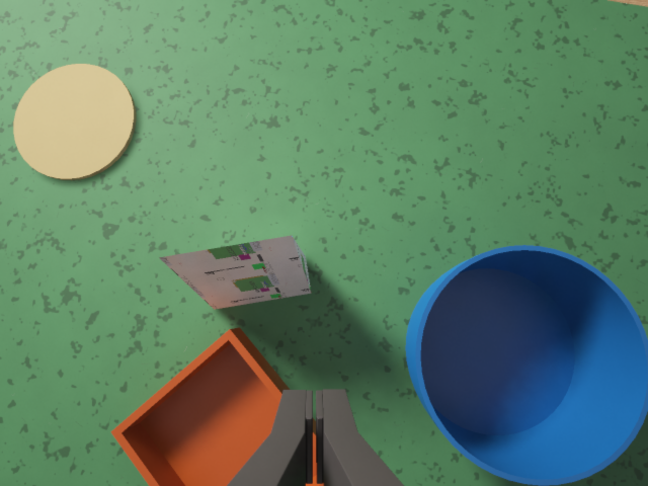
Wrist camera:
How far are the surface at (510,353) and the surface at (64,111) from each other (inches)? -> 14.8 inches
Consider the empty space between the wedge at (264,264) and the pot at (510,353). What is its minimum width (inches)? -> 2.8 inches
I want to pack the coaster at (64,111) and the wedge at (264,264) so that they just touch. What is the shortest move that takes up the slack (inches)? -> 4.5 inches
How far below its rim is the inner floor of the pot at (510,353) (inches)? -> 2.4 inches
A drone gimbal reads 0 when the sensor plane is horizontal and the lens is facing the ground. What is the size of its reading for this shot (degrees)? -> 10 deg
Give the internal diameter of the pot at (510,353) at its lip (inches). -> 4.6 inches
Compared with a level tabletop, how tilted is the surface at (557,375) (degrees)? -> 0 deg
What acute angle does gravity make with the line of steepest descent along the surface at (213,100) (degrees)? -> 90 deg
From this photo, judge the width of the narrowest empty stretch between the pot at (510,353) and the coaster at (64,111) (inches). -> 9.7 inches
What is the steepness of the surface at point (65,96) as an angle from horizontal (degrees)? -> 0 deg
